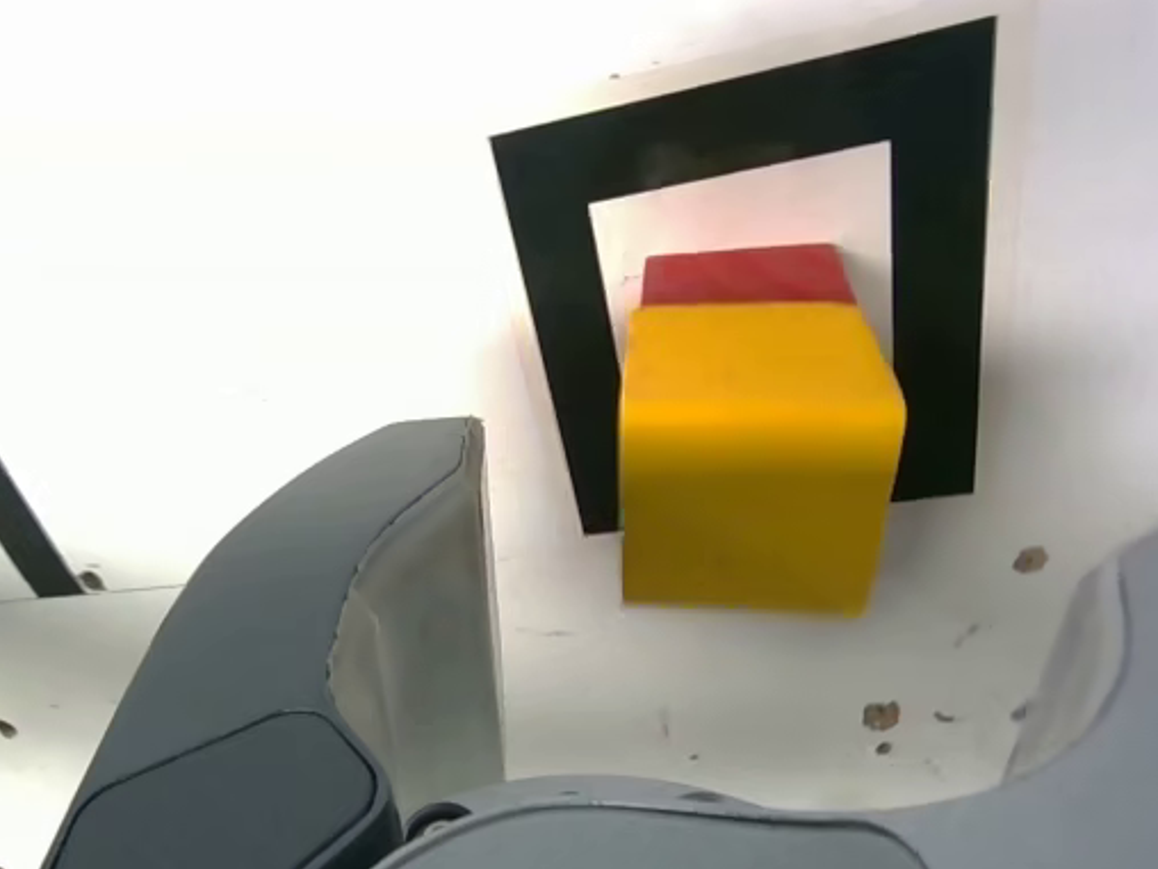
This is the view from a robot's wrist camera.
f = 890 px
1. If you covered the half of the photo that does show the yellow cube near <760, 407>, which half would stay visible, left or right?
left
2. Pulling the yellow cube near <760, 407> to centre it in the picture: is the leading edge its right or left side?
left
